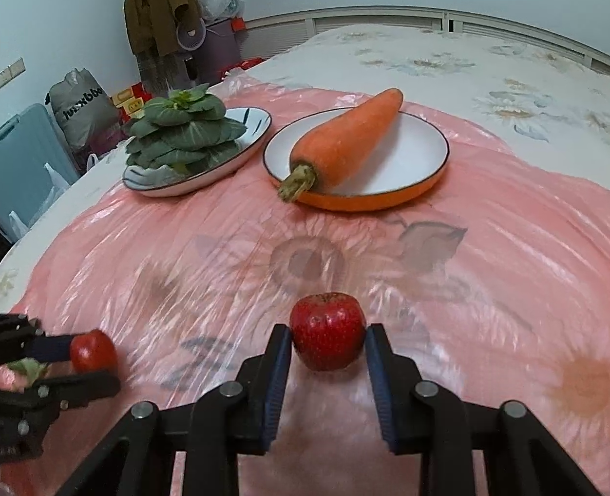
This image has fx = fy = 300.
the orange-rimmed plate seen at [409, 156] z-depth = 9.9 inches
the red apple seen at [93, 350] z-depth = 5.3 inches
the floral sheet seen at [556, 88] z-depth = 15.5 inches
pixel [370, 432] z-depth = 4.7 inches
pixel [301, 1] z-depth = 53.2 inches
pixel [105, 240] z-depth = 9.8 inches
